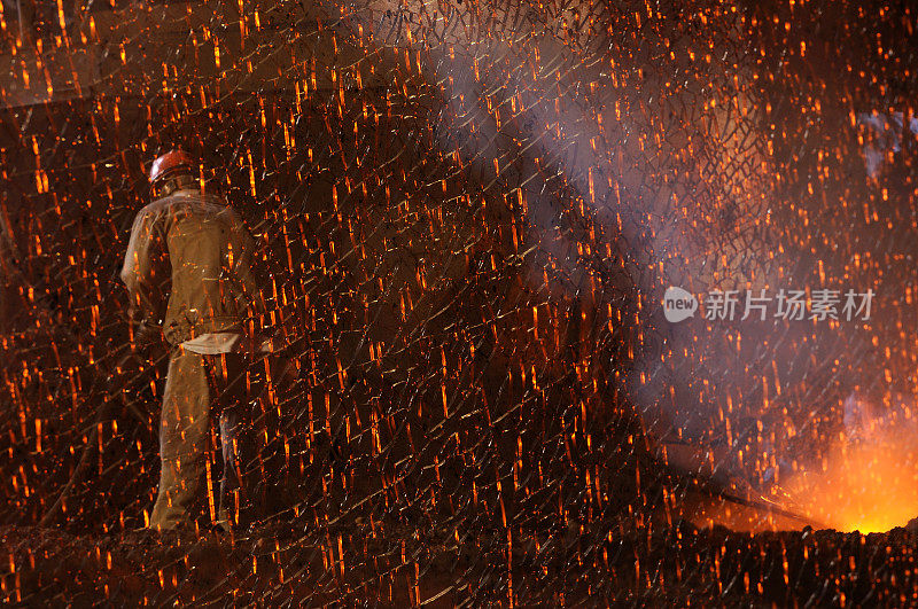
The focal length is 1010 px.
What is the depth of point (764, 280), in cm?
525.4
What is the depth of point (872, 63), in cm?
531.5
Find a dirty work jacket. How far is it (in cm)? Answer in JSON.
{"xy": [191, 267], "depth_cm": 463.0}
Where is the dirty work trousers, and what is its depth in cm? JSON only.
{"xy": [192, 435], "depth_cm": 471.7}
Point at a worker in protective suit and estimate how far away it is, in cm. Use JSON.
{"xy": [197, 333], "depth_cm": 466.5}
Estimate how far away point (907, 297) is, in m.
5.561
